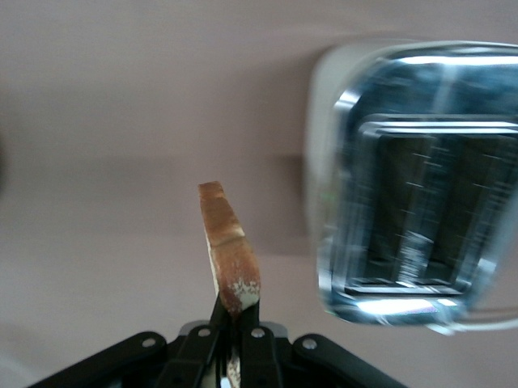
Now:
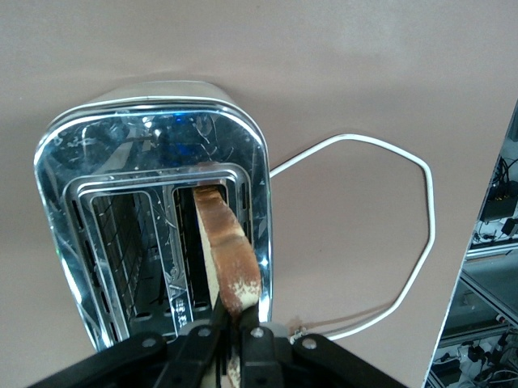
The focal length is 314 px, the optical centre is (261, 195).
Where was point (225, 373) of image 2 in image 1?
moved
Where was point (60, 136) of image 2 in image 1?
[378, 73]
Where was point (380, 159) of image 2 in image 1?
out of view
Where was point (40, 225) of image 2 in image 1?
[232, 172]
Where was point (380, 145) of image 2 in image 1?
out of view
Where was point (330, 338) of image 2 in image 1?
[469, 330]
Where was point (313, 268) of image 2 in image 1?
hidden
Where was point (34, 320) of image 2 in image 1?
[206, 256]
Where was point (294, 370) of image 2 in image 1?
on the gripper
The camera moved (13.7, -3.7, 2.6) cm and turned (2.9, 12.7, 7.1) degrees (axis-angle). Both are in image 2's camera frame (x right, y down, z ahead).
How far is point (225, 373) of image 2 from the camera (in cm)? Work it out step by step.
In image 1: it moved, so can't triangulate
Depth by eye ≈ 13.1 cm
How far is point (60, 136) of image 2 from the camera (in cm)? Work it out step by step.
In image 1: (378, 73)
Lens distortion: small
Without the rotation = (378, 73) rotated by (-2.9, -12.7, -7.1) degrees = (289, 88)
Shift in x = 289 - 60 = 229 px
Pixels from centre = 289 - 261 = 28 px
Depth = (focal length * move right - pixels from centre * move ahead) / shift = (314 * 13.7 - 28 * 2.6) / 229 = (4301.8 - 72.8) / 229 = 4229 / 229 = 18.5 cm
